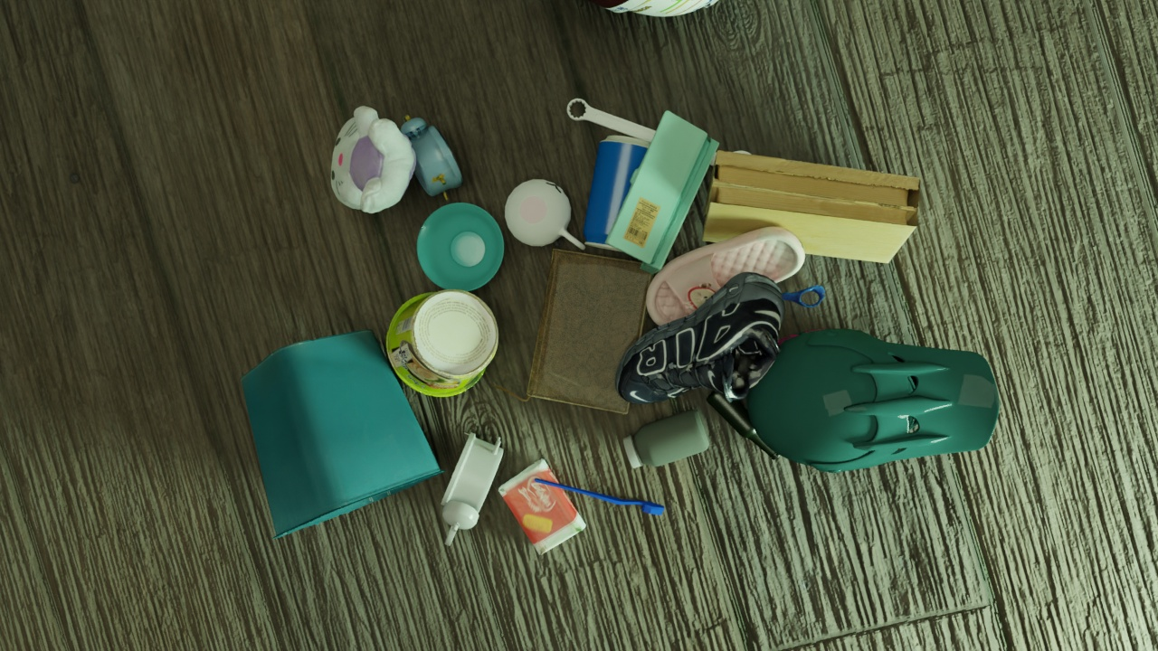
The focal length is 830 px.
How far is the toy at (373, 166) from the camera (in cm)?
110.5
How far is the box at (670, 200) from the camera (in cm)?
107.7
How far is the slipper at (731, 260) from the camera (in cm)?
108.1
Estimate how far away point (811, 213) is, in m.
1.014
